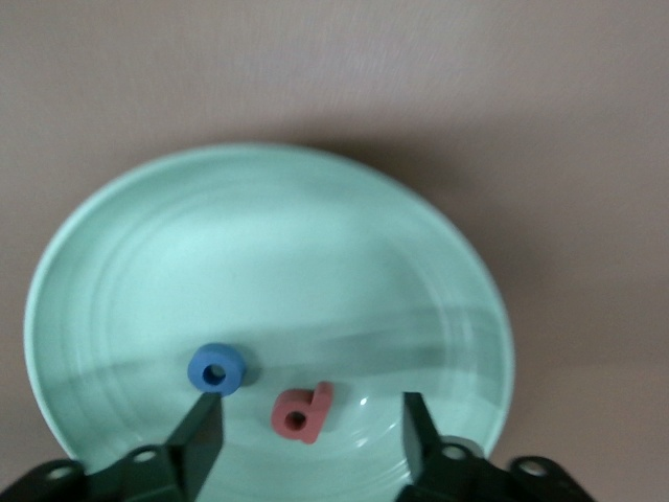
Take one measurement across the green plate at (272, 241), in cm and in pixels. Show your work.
True size ≈ 18.8 cm
Edges: (24, 323), (508, 323)
Apparent size = 508 − 24 = 484 px
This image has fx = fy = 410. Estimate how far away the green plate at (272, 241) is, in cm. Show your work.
Distance from the camera = focal length × true size / apparent size = 410 × 18.8 / 484 = 15.9 cm
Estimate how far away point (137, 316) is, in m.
0.178
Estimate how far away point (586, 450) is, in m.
0.205
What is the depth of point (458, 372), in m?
0.175
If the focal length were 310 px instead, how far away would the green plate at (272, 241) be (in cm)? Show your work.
Distance from the camera = focal length × true size / apparent size = 310 × 18.8 / 484 = 12.0 cm
